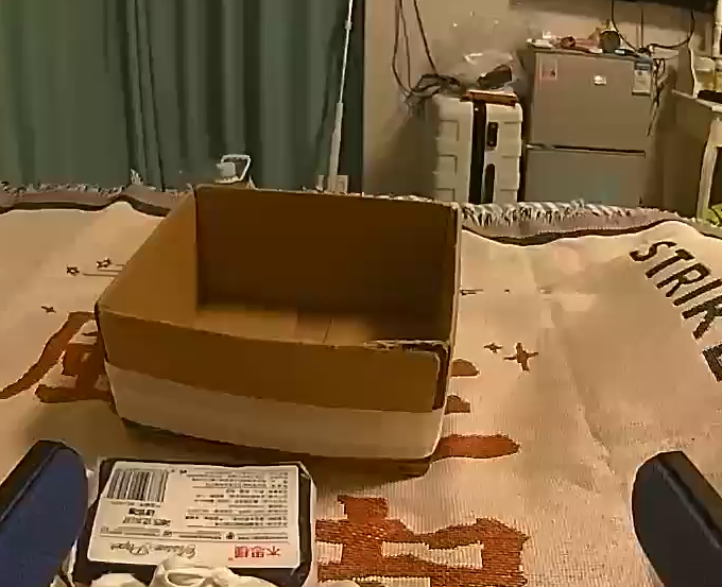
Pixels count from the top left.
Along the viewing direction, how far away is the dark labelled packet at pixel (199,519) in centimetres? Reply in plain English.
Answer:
The camera is separated from the dark labelled packet at pixel (199,519) by 29.0 cm.
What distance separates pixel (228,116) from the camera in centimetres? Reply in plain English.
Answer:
The distance between the lens and pixel (228,116) is 229.7 cm.
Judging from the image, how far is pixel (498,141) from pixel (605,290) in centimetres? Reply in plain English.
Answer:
The 3D distance between pixel (498,141) and pixel (605,290) comes to 137.8 cm.
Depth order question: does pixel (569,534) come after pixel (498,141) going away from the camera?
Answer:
No
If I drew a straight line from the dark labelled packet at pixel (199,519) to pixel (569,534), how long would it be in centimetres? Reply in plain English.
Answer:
The distance from the dark labelled packet at pixel (199,519) to pixel (569,534) is 20.2 cm.
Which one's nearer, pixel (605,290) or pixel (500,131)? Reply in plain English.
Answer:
Comparing how far pixel (605,290) and pixel (500,131) are from the camera, the nearer is pixel (605,290).
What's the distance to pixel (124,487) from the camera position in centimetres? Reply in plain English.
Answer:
In camera coordinates, pixel (124,487) has a depth of 30.2 cm.
